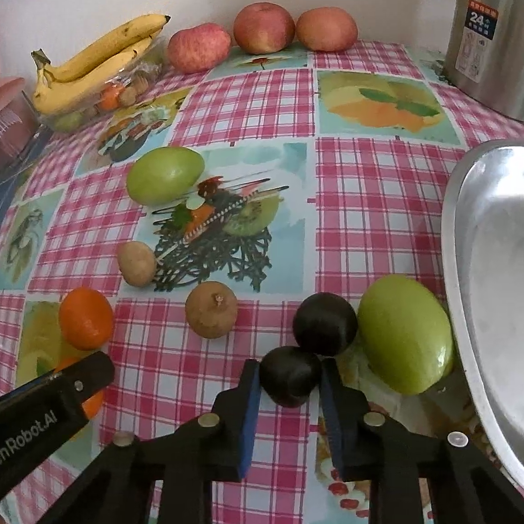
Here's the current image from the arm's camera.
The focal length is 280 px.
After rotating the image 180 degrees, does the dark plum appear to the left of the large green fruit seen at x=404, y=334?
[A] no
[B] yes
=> [A] no
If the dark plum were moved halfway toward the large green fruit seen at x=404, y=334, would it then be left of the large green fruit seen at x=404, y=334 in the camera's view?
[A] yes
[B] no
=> [A] yes
